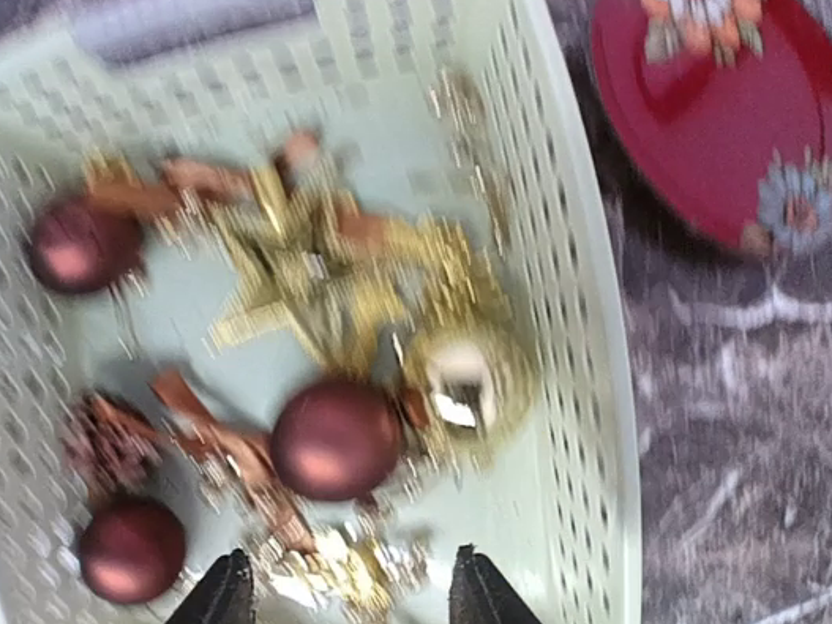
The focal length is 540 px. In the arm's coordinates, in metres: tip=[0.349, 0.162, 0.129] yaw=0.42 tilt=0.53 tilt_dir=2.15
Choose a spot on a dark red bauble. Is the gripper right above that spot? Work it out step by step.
Dark red bauble: at (337, 439)
Going straight down, the gripper lands at: (374, 483)
Error right in the image ≈ -0.012 m
Error up in the image ≈ 0.015 m
Image right, in the arm's axes = (cos(yaw), sin(yaw)) = (cos(0.42), sin(0.42)) = (0.913, 0.408)
Image up, in the arm's axes = (-sin(yaw), cos(yaw)) = (-0.408, 0.913)
Move = error right × image right + error up × image up = -0.012 × (0.913, 0.408) + 0.015 × (-0.408, 0.913) = (-0.017, 0.009) m
Target = tip + move = (0.349, 0.162) + (-0.017, 0.009) = (0.332, 0.171) m
Length of the move = √((-0.017)² + 0.009²) = 0.019 m
Lined up (within 0.02 m)? 0.019 < 0.02, so yes
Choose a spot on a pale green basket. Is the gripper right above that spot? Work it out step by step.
Pale green basket: at (2, 288)
Going straight down, the gripper lands at: (374, 483)
Error right in the image ≈ -0.140 m
Error up in the image ≈ 0.066 m
Image right, in the arm's axes = (cos(yaw), sin(yaw)) = (cos(0.42), sin(0.42)) = (0.913, 0.408)
Image up, in the arm's axes = (-sin(yaw), cos(yaw)) = (-0.408, 0.913)
Move = error right × image right + error up × image up = -0.140 × (0.913, 0.408) + 0.066 × (-0.408, 0.913) = (-0.155, 0.003) m
Target = tip + move = (0.349, 0.162) + (-0.155, 0.003) = (0.194, 0.165) m
Length of the move = √((-0.155)² + 0.003²) = 0.155 m
Lined up (within 0.02 m)? 0.155 ≥ 0.02, so no
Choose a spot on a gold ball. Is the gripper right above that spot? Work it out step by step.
Gold ball: at (468, 384)
Going straight down, the gripper lands at: (374, 483)
Error right in the image ≈ 0.030 m
Error up in the image ≈ 0.033 m
Image right, in the arm's axes = (cos(yaw), sin(yaw)) = (cos(0.42), sin(0.42)) = (0.913, 0.408)
Image up, in the arm's axes = (-sin(yaw), cos(yaw)) = (-0.408, 0.913)
Move = error right × image right + error up × image up = 0.030 × (0.913, 0.408) + 0.033 × (-0.408, 0.913) = (0.014, 0.042) m
Target = tip + move = (0.349, 0.162) + (0.014, 0.042) = (0.363, 0.204) m
Length of the move = √(0.014² + 0.042²) = 0.044 m
Lined up (within 0.02 m)? 0.044 ≥ 0.02, so no
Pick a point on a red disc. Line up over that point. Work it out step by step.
Red disc: at (728, 100)
Going straight down, the gripper lands at: (374, 483)
Error right in the image ≈ 0.163 m
Error up in the image ≈ 0.153 m
Image right, in the arm's axes = (cos(yaw), sin(yaw)) = (cos(0.42), sin(0.42)) = (0.913, 0.408)
Image up, in the arm's axes = (-sin(yaw), cos(yaw)) = (-0.408, 0.913)
Move = error right × image right + error up × image up = 0.163 × (0.913, 0.408) + 0.153 × (-0.408, 0.913) = (0.086, 0.206) m
Target = tip + move = (0.349, 0.162) + (0.086, 0.206) = (0.435, 0.368) m
Length of the move = √(0.086² + 0.206²) = 0.223 m
Lined up already (within 0.02 m)? 0.223 ≥ 0.02, so no
